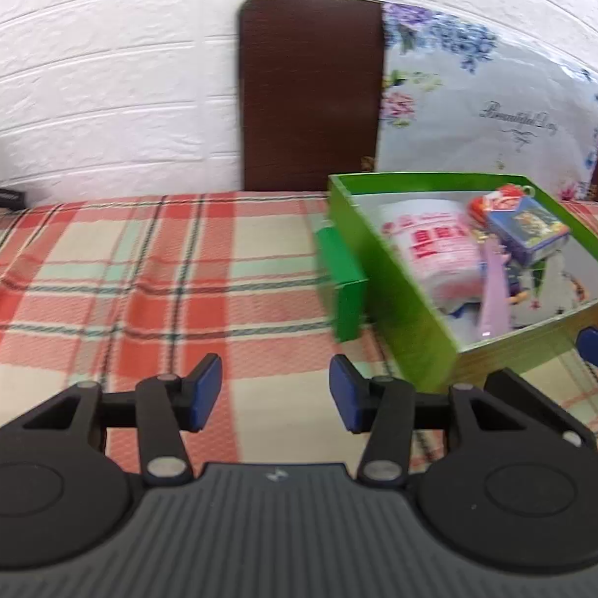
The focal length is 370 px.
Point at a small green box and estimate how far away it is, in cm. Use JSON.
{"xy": [343, 275], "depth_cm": 22.9}
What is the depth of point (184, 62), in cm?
35.9
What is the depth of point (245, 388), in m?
0.23
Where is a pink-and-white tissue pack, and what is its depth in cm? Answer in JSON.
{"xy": [431, 241], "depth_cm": 25.1}
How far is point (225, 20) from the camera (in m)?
0.33
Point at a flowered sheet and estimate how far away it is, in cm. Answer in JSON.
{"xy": [480, 104], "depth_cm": 39.2}
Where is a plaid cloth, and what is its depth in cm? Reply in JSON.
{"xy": [112, 280], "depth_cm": 30.6}
